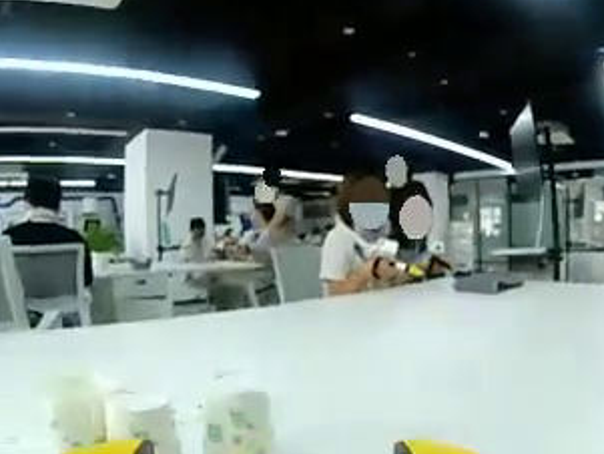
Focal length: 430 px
### Of the spot at pixel <257, 21> and the table @ <488, 370>, which sits deeper in the scene? Use a full sentence.
Between the spot at pixel <257, 21> and the table @ <488, 370>, the more distant from the lens is the spot at pixel <257, 21>.

### How far into the scene is the spot at pixel <49, 51>, counting from the camera? Use a full sentence.
Looking through the camera, the spot at pixel <49, 51> is about 10.4 feet away.

### I'm trying to figure out if the spot at pixel <424, 432> or the spot at pixel <155, 49> is closer to the camera. Which? Use a full sentence.
Of the spot at pixel <424, 432> and the spot at pixel <155, 49>, the lower depth value goes to the spot at pixel <424, 432>.

